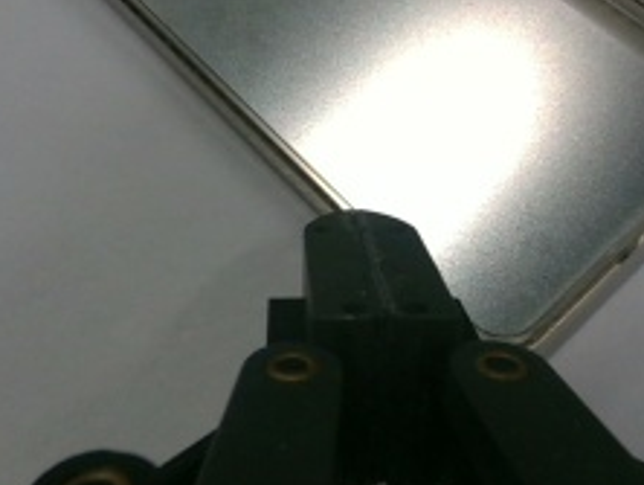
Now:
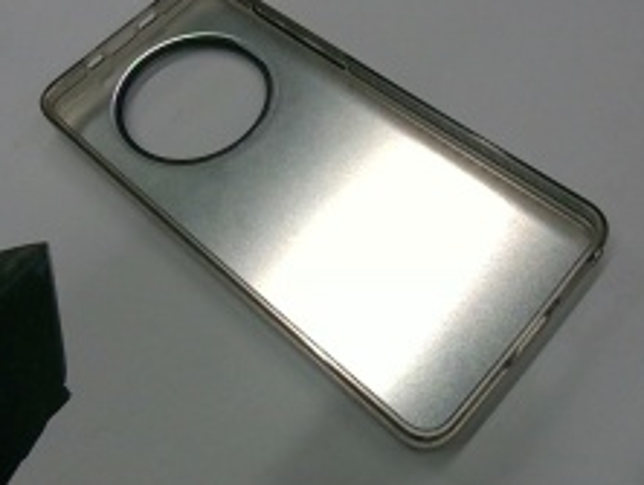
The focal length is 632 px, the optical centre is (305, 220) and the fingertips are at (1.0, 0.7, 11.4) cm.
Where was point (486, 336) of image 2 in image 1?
[584, 217]
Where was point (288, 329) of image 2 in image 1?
[309, 179]
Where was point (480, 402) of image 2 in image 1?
[580, 302]
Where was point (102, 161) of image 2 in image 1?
out of view
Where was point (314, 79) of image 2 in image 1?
out of view
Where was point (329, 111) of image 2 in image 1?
out of view
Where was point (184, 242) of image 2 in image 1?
[175, 57]
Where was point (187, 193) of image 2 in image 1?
out of view
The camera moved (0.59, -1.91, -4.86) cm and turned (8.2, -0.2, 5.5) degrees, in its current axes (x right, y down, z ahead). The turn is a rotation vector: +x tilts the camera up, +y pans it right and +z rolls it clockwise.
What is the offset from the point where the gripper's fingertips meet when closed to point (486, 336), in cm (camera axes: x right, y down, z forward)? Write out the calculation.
In image 1: (584, 217)
Lens distortion: small
With the camera's turn undone = (584, 217) rotated by (-8.2, 0.2, -5.5) degrees = (591, 281)
Parallax in x = 591 - 486 = 105 px
Pixels from centre = 591 - 305 = 286 px
Depth = (focal length * move right - pixels from centre * move ahead) / parallax = (632 * 0.59 - 286 * (-4.86)) / 105 = (372.88 - (-1389.96)) / 105 = 1762.84 / 105 = 16.8 cm
Right of the camera = (x - centre x) * depth / focal length = (486 - 305) * 16.8 / 632 = 4.8 cm
Down from the camera = (y - centre y) * depth / focal length = (336 - 220) * 16.8 / 632 = 3.1 cm
Offset = (right, down, depth) - fingertips = (4.8, 3.1, 16.8) - (1.0, 0.7, 11.4) = (3.8, 2.4, 5.4) cm
Between the fingers? no
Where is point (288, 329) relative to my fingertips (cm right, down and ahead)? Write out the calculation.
In image 1: (309, 179)
Lens distortion: small
With the camera's turn undone = (309, 179) rotated by (-8.2, 0.2, -5.5) degrees = (312, 269)
Parallax in y = 269 - 329 = -60 px
Pixels from centre = 269 - 220 = 49 px
Depth = (focal length * move down - pixels from centre * move ahead) / parallax = (632 * (-1.91) - 49 * (-4.86)) / (-60) = (-1207.12 - (-238.14)) / (-60) = -968.98 / (-60) = 16.1 cm
Right of the camera = (x - centre x) * depth / focal length = (288 - 305) * 16.1 / 632 = -0.4 cm
Down from the camera = (y - centre y) * depth / focal length = (329 - 220) * 16.1 / 632 = 2.8 cm
Offset = (right, down, depth) - fingertips = (-0.4, 2.8, 16.1) - (1.0, 0.7, 11.4) = (-1.4, 2.1, 4.7) cm
Between the fingers? no
